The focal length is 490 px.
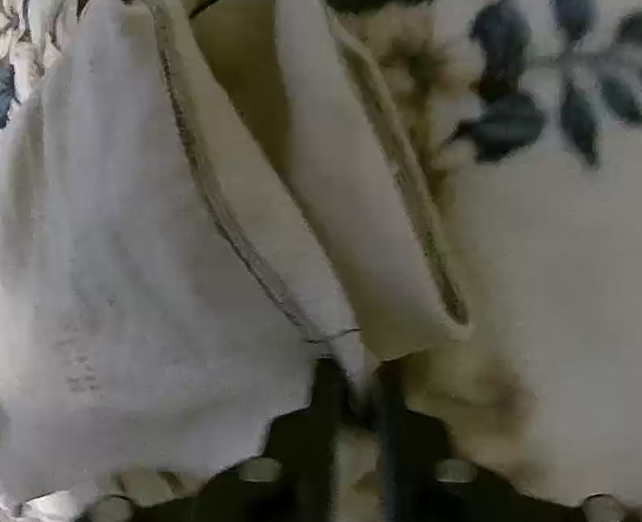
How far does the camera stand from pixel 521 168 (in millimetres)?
140

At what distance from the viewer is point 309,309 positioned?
0.405 feet

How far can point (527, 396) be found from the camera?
0.155 m

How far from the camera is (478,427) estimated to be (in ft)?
0.549

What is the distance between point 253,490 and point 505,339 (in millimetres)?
110

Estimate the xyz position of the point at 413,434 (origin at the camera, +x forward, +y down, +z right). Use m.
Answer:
(0.093, 0.035, 0.018)

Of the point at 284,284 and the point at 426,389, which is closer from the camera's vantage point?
the point at 284,284

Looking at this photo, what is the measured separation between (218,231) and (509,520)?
9.6cm

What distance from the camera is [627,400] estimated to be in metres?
0.137

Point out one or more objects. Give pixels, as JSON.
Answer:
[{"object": "small garment", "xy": [107, 252]}]

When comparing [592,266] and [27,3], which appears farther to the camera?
[27,3]

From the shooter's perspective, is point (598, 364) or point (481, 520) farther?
point (598, 364)

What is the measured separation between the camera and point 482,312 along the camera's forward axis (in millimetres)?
156

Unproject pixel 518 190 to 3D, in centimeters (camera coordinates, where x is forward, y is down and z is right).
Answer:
(14.1, -2.2, 6.1)

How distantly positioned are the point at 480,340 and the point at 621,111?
89mm

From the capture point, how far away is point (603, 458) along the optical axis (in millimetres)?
146

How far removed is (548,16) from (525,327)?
10.1 centimetres

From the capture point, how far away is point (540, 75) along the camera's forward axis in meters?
0.129
